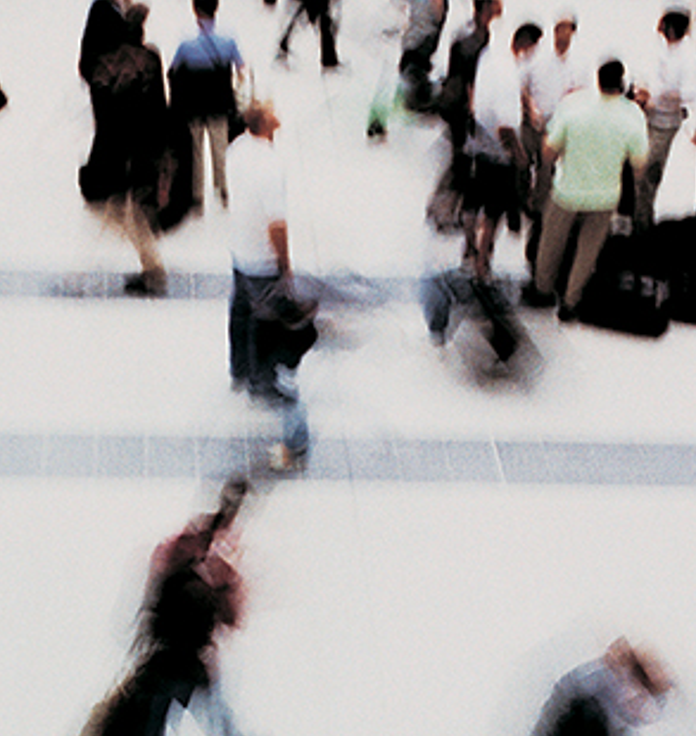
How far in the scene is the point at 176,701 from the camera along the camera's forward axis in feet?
15.6

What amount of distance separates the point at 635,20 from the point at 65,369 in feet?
19.7

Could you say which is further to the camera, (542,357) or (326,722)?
(542,357)

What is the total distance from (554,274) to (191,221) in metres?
2.11

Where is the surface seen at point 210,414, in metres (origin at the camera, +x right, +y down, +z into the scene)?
(-0.64, 0.22, 7.04)

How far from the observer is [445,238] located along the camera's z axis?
8.40 meters

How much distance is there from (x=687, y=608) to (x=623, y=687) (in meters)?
2.13

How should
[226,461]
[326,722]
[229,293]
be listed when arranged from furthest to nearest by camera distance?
[229,293], [226,461], [326,722]

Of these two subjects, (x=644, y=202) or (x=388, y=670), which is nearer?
(x=388, y=670)

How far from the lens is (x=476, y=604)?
19.8 ft

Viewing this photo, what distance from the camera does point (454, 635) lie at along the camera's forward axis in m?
5.86

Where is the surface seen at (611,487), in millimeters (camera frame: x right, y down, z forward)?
(1173, 535, 6712)

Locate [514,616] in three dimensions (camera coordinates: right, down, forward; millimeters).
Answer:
(660, 985, 5974)

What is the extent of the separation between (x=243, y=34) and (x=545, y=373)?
4.46 metres

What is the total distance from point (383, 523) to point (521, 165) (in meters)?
2.27

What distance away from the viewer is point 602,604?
6071mm

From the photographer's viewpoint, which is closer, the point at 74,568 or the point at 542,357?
the point at 74,568

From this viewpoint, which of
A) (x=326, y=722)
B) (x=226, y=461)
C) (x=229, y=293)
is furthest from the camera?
(x=229, y=293)

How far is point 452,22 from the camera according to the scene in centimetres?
1117

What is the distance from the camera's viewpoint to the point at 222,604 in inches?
178

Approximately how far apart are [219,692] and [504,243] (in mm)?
4269

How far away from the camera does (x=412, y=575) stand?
20.2 ft

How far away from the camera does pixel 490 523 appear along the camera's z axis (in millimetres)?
6442
